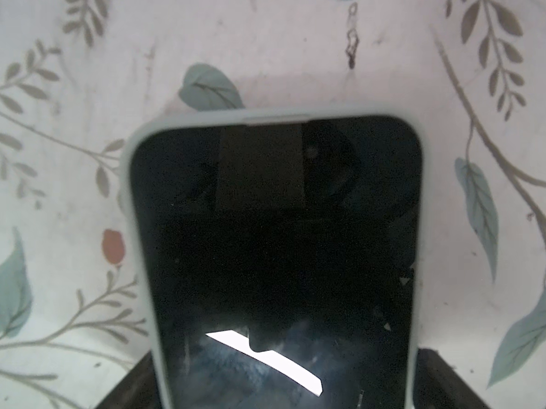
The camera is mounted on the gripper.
point (543, 340) range from camera (mm) = 95
point (527, 243) distance to camera (mm) = 86
farther object (point (51, 358) | point (501, 30)) = point (51, 358)
